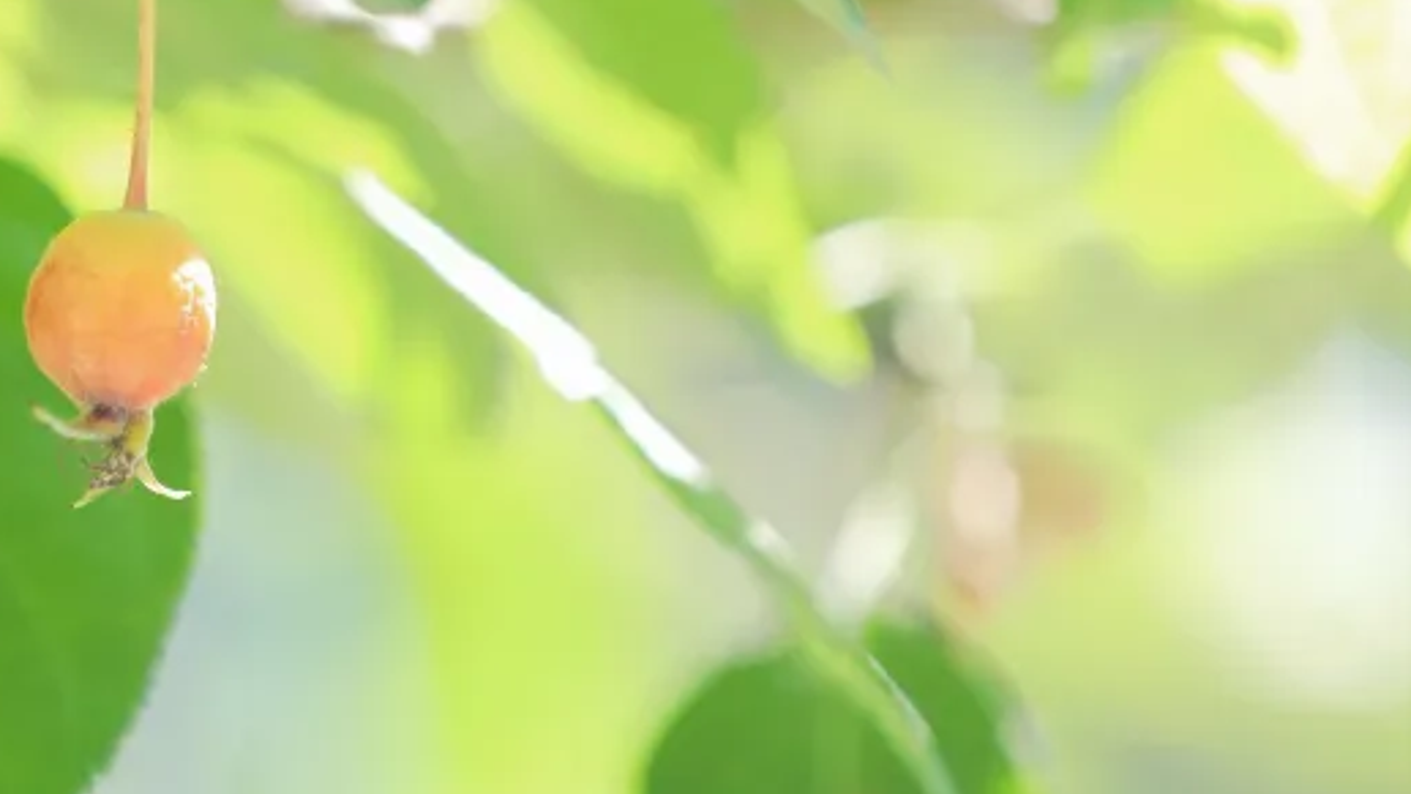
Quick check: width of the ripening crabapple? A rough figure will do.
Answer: 10 mm
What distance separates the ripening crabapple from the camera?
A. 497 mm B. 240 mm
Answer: B.
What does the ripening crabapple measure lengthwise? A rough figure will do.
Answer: 16 mm
